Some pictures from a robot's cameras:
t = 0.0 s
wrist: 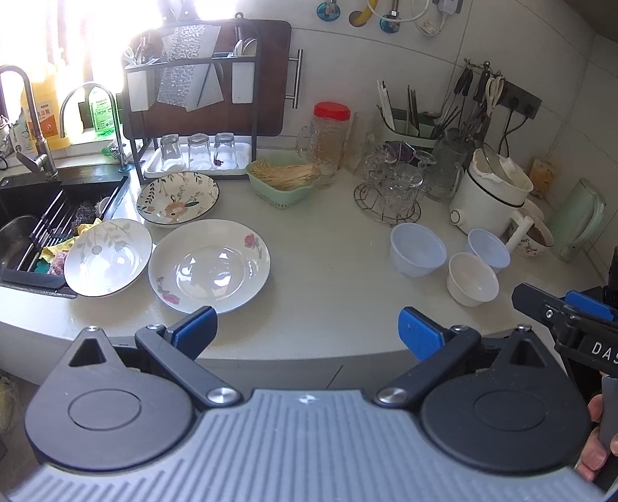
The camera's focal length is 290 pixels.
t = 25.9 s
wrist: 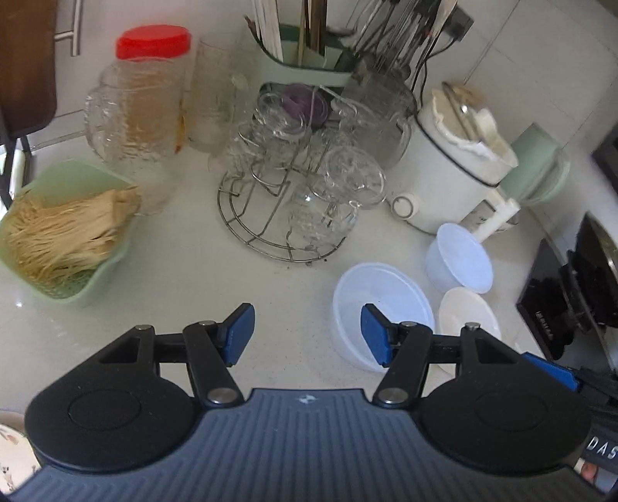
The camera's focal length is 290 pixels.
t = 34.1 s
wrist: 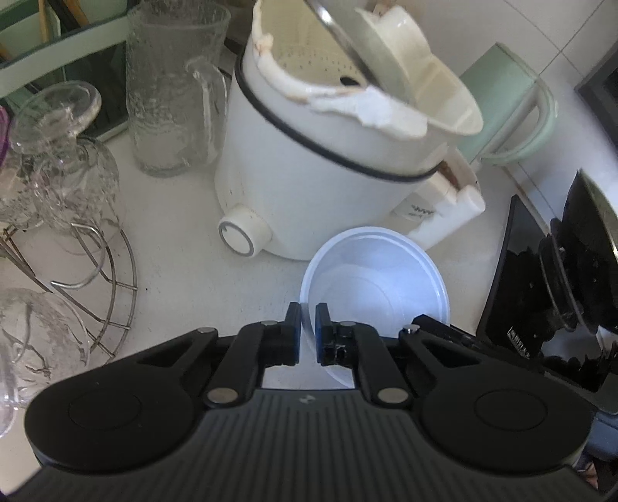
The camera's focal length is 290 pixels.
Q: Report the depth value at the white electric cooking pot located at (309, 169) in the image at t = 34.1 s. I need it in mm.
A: 160 mm
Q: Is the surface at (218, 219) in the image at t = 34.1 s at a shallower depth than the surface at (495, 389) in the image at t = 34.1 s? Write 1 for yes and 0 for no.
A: 0
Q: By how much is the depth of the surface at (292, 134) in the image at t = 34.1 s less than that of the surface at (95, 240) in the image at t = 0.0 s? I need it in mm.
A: 311 mm
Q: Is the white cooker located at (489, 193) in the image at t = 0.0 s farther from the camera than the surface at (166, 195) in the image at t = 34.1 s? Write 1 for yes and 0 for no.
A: 1
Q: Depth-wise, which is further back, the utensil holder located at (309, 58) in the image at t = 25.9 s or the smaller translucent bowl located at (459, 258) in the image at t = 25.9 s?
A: The smaller translucent bowl
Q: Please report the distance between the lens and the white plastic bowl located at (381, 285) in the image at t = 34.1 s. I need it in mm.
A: 219 mm
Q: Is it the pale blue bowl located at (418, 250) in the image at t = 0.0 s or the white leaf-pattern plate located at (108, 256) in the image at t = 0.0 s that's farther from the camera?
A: The pale blue bowl
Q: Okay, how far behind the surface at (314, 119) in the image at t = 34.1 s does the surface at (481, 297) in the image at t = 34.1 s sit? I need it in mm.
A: 214 mm
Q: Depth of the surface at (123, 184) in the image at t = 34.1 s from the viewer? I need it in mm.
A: 231 mm
